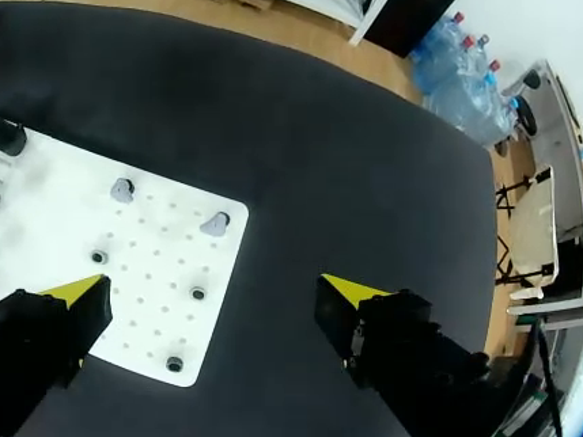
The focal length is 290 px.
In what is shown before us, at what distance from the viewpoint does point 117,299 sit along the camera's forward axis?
0.593 feet

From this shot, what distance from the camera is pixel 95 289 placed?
8.0 centimetres

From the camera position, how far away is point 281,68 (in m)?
0.28

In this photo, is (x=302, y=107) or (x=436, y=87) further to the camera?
(x=436, y=87)

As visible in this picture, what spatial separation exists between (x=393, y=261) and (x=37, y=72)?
1.391 feet

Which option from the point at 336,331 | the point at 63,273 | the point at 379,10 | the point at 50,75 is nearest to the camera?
the point at 336,331

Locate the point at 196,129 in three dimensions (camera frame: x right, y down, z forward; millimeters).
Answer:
(-83, -78, 235)

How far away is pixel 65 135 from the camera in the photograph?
0.623 ft

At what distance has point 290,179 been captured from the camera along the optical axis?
25.5cm

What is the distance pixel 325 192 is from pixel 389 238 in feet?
0.28

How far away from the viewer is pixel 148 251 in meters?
0.20

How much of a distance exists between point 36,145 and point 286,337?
276 millimetres

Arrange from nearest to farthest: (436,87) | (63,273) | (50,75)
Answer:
(63,273)
(50,75)
(436,87)

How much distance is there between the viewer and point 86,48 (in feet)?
0.68

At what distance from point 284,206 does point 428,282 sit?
188mm

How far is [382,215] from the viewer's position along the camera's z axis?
28.3cm

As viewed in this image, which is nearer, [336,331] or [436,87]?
[336,331]

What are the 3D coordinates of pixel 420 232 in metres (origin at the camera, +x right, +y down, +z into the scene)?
(0.145, 0.020, 0.298)

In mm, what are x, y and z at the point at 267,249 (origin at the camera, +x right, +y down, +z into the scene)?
(-20, 25, 236)

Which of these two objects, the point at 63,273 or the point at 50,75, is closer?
the point at 63,273

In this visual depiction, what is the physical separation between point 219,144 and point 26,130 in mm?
187

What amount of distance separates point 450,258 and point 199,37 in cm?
38.7

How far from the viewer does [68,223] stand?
0.17m
